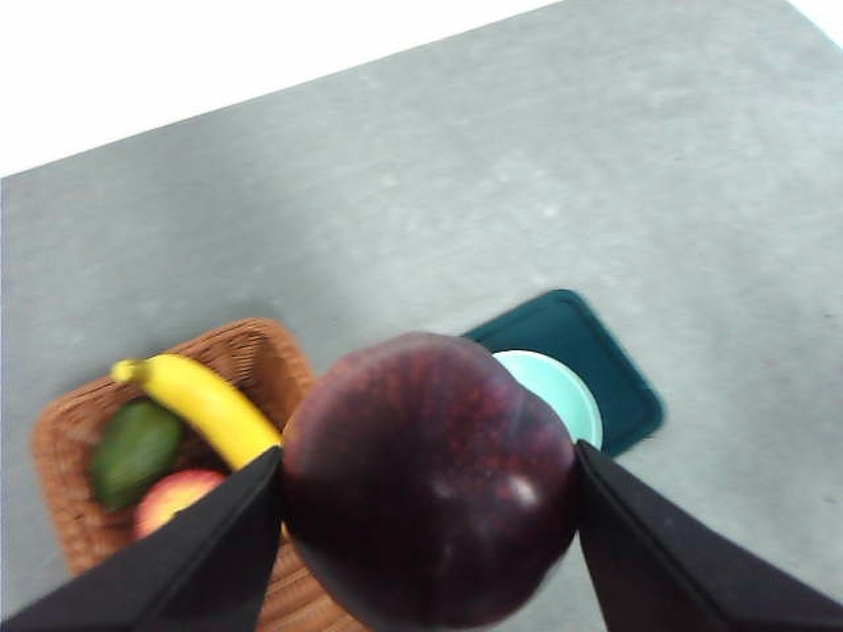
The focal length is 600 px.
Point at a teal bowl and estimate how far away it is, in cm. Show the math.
Location: (560, 396)
Endpoints: (521, 350), (602, 437)
Size in pixels = sqrt((602 - 521)^2 + (437 - 350)^2) = 119 px
Physical size: about 9.5 cm
Depth = focal length * physical size / size in pixels = 600 * 9.5 / 119 = 47.9 cm
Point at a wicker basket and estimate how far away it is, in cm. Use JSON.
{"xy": [257, 348], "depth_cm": 48.9}
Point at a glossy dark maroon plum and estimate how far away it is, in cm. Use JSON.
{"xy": [428, 481], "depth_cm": 9.8}
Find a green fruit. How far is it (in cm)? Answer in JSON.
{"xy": [133, 449], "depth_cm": 42.7}
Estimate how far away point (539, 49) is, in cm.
76.1
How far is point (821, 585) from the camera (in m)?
0.504
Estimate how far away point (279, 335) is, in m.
0.479
